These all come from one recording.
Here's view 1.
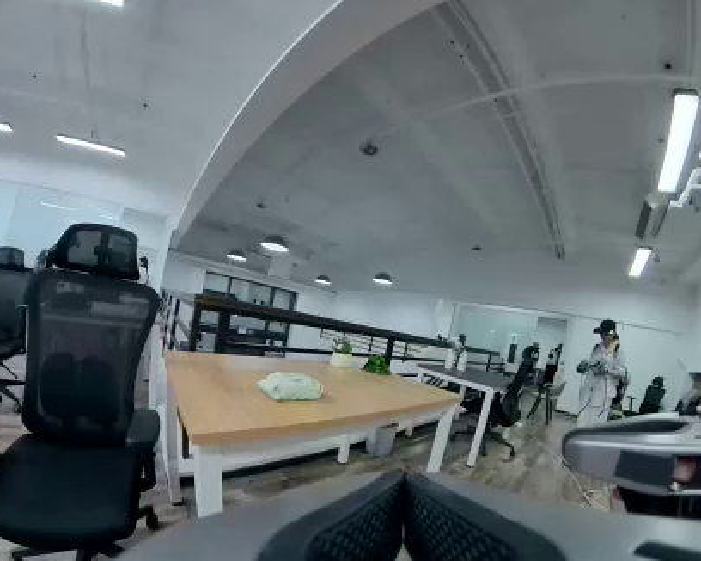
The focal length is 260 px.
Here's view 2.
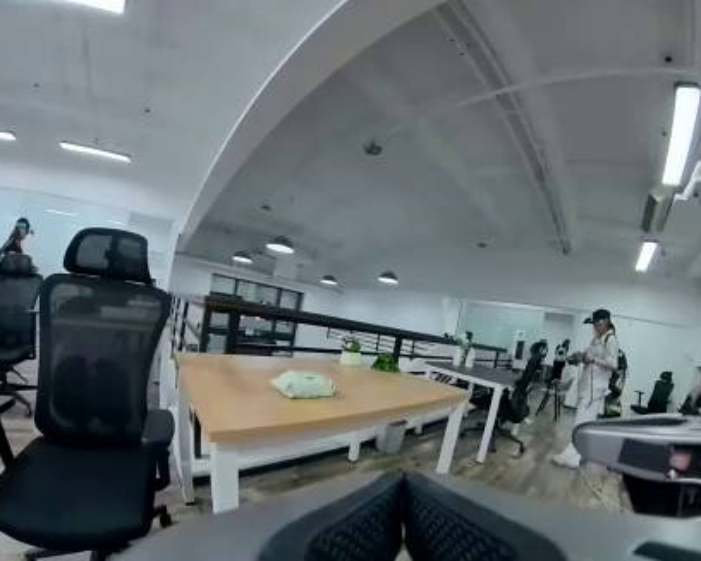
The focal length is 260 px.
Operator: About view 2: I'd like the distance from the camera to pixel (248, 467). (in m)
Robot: ~1.33 meters
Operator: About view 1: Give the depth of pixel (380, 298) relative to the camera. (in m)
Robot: ~6.25 meters
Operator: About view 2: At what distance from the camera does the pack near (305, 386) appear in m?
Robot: ~0.73 meters
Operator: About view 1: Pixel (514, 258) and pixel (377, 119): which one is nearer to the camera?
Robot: pixel (377, 119)
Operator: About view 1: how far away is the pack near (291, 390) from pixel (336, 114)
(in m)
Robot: ~3.54 meters
